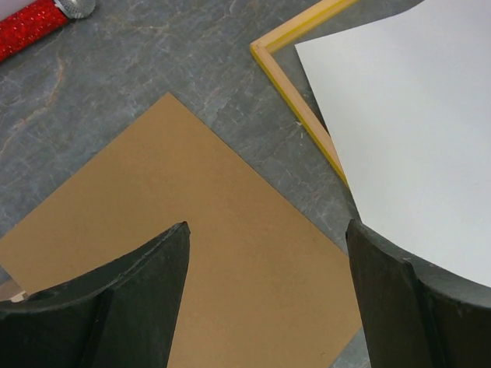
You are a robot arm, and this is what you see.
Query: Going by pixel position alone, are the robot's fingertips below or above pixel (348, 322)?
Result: In the photo, the robot's fingertips are above pixel (348, 322).
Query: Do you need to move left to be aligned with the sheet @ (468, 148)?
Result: Nope.
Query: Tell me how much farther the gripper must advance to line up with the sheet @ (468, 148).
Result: I'd say 0.254 m.
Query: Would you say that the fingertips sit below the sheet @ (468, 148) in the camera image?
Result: Yep.
